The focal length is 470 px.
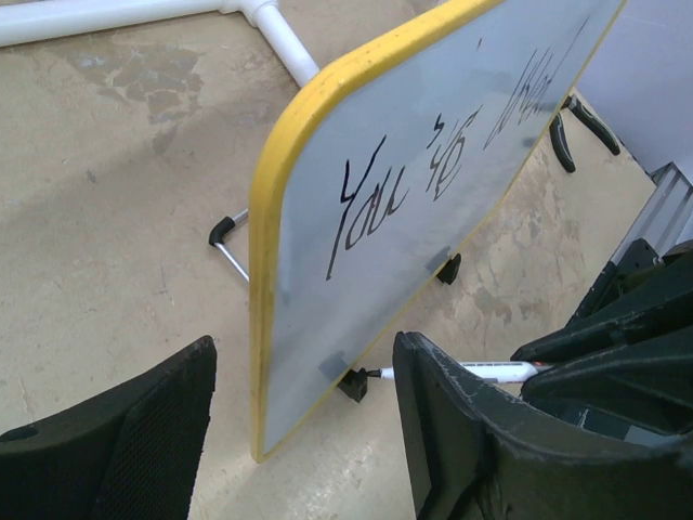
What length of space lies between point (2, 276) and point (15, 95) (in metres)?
0.14

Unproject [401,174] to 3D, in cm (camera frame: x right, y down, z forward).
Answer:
(1.9, -2.9, 16.1)

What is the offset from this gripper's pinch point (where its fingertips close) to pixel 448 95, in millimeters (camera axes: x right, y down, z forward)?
(44, -79, 3)

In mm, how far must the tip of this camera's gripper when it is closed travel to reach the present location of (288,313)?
13

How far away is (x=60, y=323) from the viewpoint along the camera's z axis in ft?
0.98

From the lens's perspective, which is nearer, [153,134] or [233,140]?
[153,134]

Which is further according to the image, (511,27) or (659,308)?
(659,308)

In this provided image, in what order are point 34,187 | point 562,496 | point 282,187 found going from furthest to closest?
point 34,187
point 282,187
point 562,496

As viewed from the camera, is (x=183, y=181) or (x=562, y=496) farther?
(x=183, y=181)

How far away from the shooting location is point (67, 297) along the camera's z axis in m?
0.30

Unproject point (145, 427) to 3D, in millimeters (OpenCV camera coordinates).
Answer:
(-38, 32, 87)

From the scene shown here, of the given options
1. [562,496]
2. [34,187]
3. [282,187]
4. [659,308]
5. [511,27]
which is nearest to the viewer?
[562,496]

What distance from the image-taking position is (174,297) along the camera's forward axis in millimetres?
335

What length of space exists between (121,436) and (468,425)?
5.9cm

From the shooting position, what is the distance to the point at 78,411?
0.282 feet

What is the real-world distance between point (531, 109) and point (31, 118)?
34.9 centimetres

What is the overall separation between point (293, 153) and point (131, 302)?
27.1 cm

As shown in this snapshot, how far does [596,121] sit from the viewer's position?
0.65 meters

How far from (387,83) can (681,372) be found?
0.19 meters

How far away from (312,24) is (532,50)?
35.6 centimetres

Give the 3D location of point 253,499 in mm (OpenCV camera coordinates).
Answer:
(-63, 162, 310)

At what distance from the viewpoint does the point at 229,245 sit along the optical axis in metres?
0.37

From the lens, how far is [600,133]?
2.143 ft

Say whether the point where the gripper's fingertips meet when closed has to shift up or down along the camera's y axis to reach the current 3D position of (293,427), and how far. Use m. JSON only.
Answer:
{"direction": "down", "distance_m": 0.090}

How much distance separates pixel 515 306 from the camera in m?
0.48

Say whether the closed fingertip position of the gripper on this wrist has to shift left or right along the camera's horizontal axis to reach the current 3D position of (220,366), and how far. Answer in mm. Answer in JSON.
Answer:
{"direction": "left", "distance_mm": 80}

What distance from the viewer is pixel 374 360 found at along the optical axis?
1.261ft
